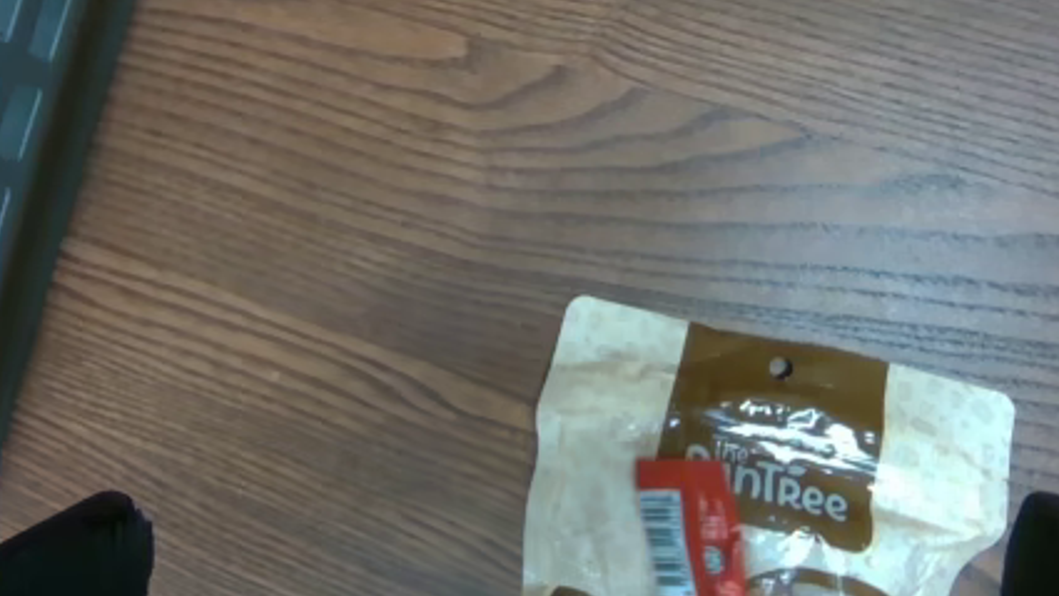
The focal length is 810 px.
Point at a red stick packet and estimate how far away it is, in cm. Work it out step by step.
Pixel: (686, 497)
Edges: (657, 586), (744, 574)
Size in the image = sqrt((744 - 657)^2 + (586 - 574)^2) = 88 px
Physical size: about 2.9 cm
Distance from the camera = focal length * physical size / size in the image = 810 * 2.9 / 88 = 26.7 cm
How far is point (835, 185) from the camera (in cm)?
28.8
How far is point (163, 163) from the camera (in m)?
0.327
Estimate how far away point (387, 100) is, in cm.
31.6
